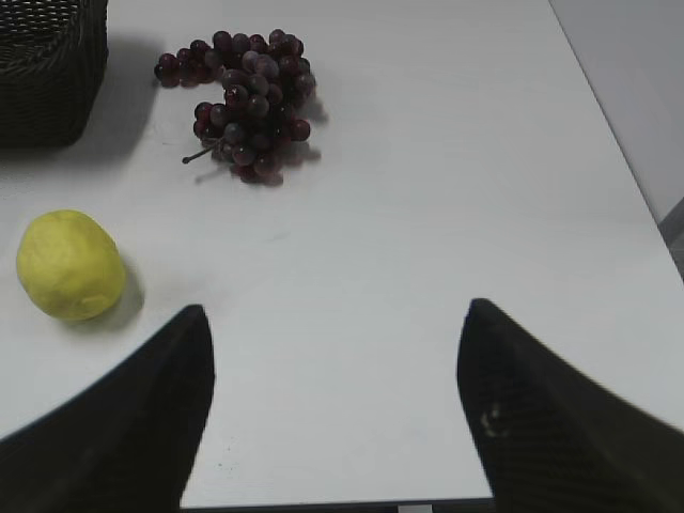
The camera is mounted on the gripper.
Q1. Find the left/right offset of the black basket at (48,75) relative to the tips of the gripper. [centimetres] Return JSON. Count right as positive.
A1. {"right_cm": -20.5}

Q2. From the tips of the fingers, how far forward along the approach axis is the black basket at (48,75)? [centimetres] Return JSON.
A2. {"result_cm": 30.5}

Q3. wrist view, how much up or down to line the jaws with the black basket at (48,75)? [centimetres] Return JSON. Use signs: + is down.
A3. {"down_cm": -2.1}

